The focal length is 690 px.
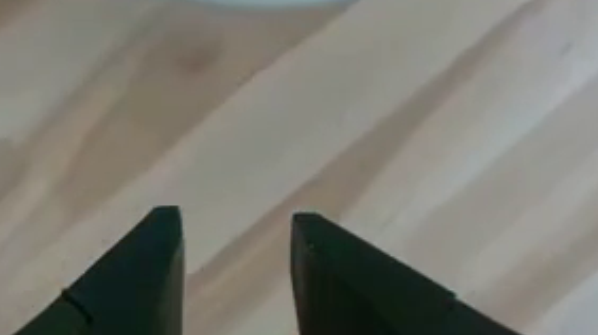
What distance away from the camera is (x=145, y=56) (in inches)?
9.08

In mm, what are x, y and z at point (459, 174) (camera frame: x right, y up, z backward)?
(64, -2, -299)

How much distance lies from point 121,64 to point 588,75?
0.654 ft

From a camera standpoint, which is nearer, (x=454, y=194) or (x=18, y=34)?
(x=18, y=34)

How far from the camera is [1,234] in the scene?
8.91 inches

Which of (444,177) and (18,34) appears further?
(444,177)

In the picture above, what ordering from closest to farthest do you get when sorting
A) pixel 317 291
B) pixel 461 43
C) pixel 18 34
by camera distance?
pixel 317 291, pixel 18 34, pixel 461 43

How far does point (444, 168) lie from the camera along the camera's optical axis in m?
0.296

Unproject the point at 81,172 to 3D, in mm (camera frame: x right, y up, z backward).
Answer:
(-76, -2, -233)

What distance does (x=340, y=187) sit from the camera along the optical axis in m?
0.278

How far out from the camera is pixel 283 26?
249mm

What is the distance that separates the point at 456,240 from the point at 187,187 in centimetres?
12.2

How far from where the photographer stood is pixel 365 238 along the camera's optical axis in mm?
290

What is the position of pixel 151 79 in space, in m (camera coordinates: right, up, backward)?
(-0.052, 0.031, -0.234)

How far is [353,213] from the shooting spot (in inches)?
11.17

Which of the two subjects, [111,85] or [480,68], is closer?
[111,85]

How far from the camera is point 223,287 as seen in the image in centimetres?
26.9

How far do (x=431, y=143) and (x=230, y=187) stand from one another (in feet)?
0.281

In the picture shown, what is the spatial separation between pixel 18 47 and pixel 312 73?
0.107 meters

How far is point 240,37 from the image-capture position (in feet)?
0.798

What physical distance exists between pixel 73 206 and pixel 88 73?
0.048 m

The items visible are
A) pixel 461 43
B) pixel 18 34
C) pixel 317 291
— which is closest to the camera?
pixel 317 291

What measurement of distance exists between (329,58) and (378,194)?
0.061m
